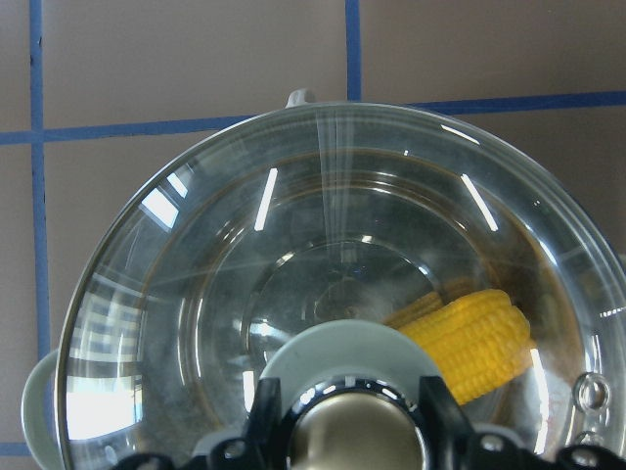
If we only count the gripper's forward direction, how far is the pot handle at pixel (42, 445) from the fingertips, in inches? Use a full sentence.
Along the gripper's pointing direction, the pot handle at pixel (42, 445) lies ahead of the fingertips by 2.0in.
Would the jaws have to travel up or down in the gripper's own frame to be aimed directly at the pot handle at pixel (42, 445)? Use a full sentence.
To aim directly at the pot handle at pixel (42, 445), the end effector must shift, in its own frame, down.
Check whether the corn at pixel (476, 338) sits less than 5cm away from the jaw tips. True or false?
False.
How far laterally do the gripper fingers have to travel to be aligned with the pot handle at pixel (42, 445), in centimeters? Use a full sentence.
Relative to the jaws, the side-to-side position of the pot handle at pixel (42, 445) is 14.2cm to the left.
